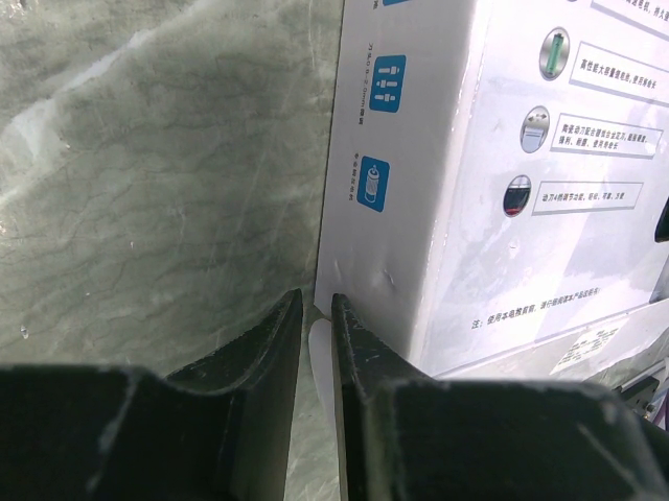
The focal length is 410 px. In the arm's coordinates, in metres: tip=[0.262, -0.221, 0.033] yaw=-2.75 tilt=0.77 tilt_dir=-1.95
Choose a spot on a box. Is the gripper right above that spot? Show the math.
Box: at (498, 187)
Spot straight below the gripper: (289, 280)
Offset right in the picture ≈ 0.035 m
Offset up in the picture ≈ 0.046 m
Picture right, in the arm's axes = (cos(yaw), sin(yaw)) = (cos(-2.75), sin(-2.75)) = (-0.924, -0.382)
Picture up, in the arm's axes = (-sin(yaw), cos(yaw)) = (0.382, -0.924)
Move = offset right · picture right + offset up · picture up = 0.035 · (-0.924, -0.382) + 0.046 · (0.382, -0.924) = (-0.015, -0.056) m
New position = tip + move = (0.262, -0.221) + (-0.015, -0.056) = (0.247, -0.277) m
Distance to move = √((-0.015)² + (-0.056)²) = 0.058 m
Lined up (within 0.02 m)? 0.058 ≥ 0.02, so no
